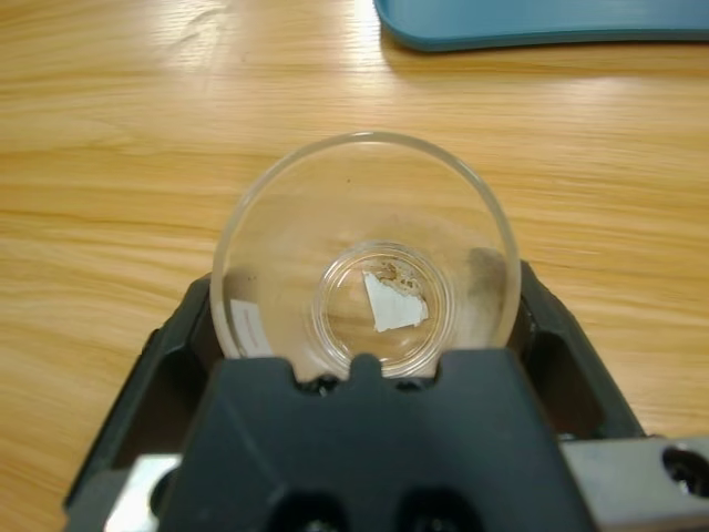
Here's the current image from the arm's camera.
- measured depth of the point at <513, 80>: 0.167 meters
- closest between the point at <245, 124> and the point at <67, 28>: The point at <245, 124>
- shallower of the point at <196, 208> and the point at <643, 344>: The point at <643, 344>
